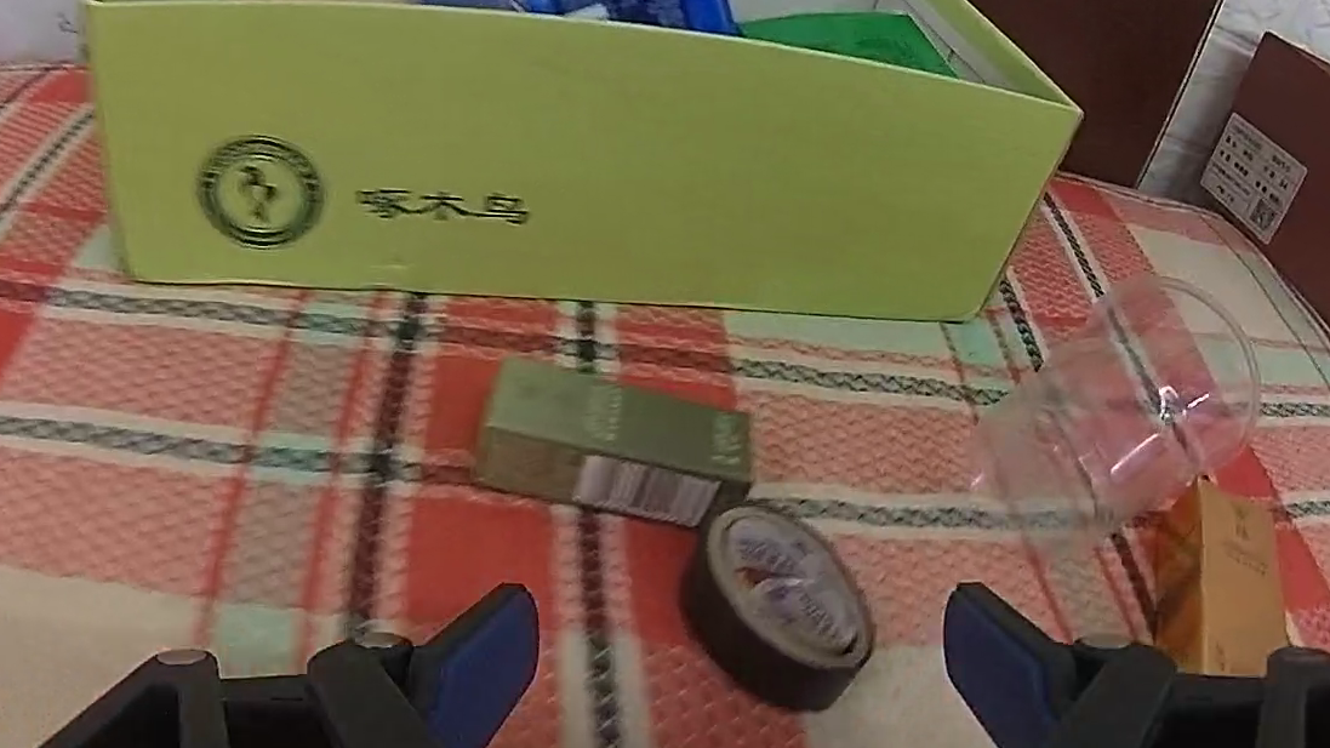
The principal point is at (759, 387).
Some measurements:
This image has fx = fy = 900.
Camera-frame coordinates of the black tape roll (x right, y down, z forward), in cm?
(0.6, 4.5, 18.0)
